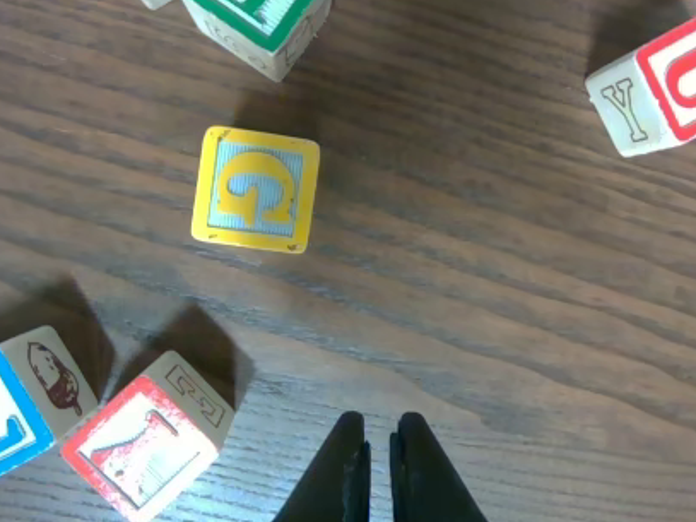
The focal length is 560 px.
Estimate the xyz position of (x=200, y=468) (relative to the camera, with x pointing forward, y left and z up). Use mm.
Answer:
(149, 39, -55)

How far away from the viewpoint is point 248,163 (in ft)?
0.474

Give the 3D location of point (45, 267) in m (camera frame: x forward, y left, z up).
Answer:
(0.173, 0.092, -0.002)

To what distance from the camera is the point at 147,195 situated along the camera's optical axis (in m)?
0.173

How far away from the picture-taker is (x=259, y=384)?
0.588ft

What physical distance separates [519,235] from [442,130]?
0.043m

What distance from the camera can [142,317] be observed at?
0.576 ft

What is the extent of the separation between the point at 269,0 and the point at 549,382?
146 millimetres

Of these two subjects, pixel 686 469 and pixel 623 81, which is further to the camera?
pixel 686 469

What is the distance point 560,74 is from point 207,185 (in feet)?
0.392

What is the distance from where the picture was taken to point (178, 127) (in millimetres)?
173

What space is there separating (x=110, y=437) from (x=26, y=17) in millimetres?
125

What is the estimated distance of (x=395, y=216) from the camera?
0.179 m

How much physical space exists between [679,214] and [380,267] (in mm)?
105

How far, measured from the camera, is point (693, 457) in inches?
7.50

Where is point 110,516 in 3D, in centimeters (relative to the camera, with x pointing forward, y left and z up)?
(17.9, 7.4, -8.0)

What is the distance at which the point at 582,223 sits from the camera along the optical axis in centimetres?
18.3

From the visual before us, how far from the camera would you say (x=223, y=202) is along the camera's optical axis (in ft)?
0.476

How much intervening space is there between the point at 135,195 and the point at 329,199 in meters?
0.059

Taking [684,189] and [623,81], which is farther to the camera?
[684,189]
